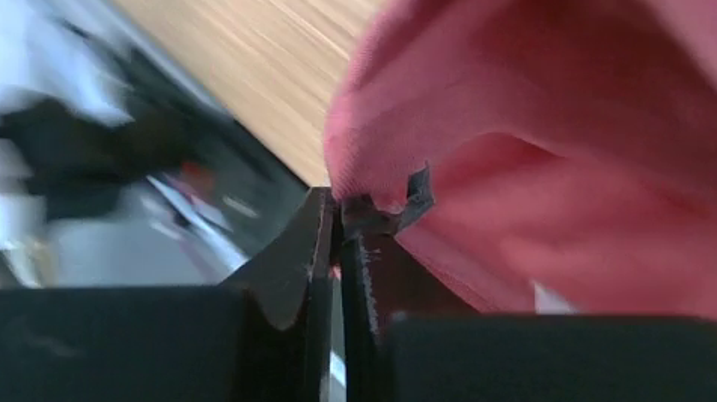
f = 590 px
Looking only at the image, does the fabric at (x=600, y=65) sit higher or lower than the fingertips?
Higher

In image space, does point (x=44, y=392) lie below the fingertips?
Yes

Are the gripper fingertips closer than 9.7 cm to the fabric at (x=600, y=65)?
No

